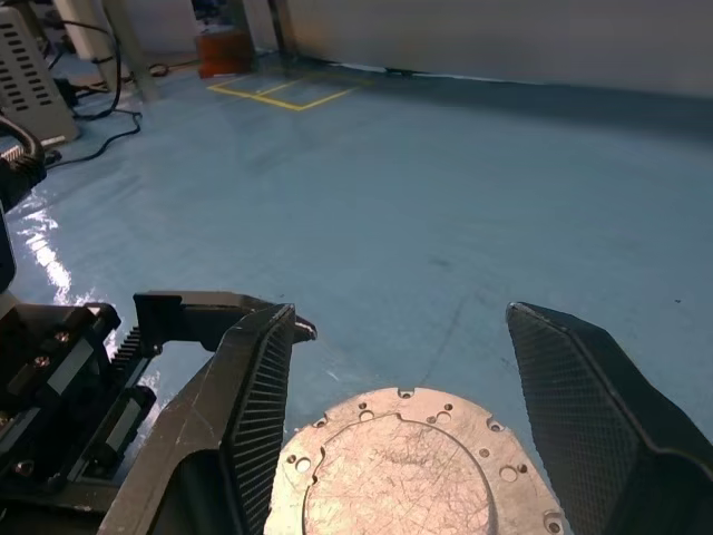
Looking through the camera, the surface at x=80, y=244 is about 402 millimeters away.
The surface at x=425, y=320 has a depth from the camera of 257 millimeters.
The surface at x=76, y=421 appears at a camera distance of 154 millimeters.
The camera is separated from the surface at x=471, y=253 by 302 millimeters.
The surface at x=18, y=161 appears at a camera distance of 146 millimeters.
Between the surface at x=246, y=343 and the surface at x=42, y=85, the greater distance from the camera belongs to the surface at x=42, y=85.
